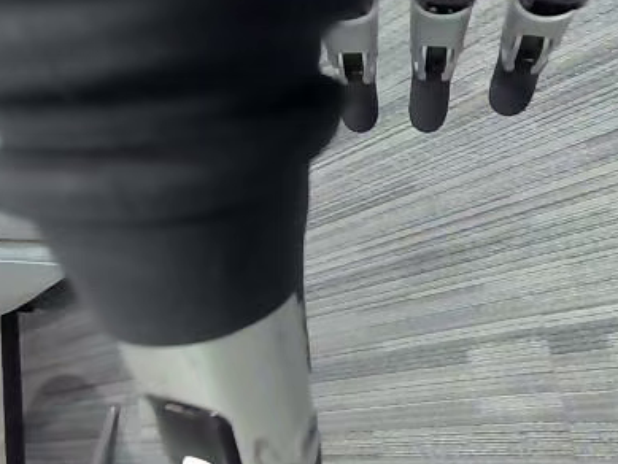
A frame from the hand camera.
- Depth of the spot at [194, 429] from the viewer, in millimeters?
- 75 millimeters
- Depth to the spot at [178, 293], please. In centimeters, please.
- 6.5 centimeters
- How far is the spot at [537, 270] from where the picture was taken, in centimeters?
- 56.6 centimeters
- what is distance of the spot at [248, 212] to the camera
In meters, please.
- 0.063 meters
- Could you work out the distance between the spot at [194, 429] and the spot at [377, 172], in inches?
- 28.1 inches
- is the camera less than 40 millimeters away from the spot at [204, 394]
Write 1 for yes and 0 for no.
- 0
